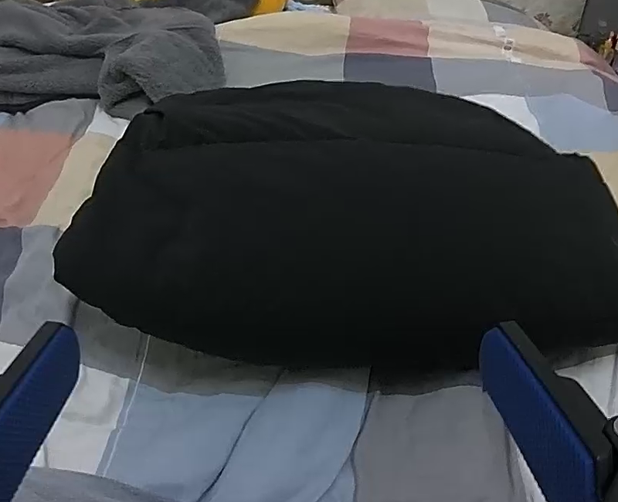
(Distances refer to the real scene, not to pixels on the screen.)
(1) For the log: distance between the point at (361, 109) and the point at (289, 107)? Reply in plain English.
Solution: That's roughly 7.1 centimeters.
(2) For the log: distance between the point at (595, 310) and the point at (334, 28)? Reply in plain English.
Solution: That's roughly 75.9 centimeters.
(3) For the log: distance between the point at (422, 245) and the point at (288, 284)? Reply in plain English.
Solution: That's roughly 10.6 centimeters.
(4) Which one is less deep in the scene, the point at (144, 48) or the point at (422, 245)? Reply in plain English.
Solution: That would be the point at (422, 245).
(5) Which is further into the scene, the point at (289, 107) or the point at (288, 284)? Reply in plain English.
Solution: That's the point at (289, 107).
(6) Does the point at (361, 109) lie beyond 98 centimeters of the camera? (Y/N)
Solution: N.
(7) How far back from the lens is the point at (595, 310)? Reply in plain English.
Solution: 37.1 centimeters from the camera.
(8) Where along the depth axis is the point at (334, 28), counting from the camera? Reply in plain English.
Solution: It's roughly 89.4 centimeters from the lens.
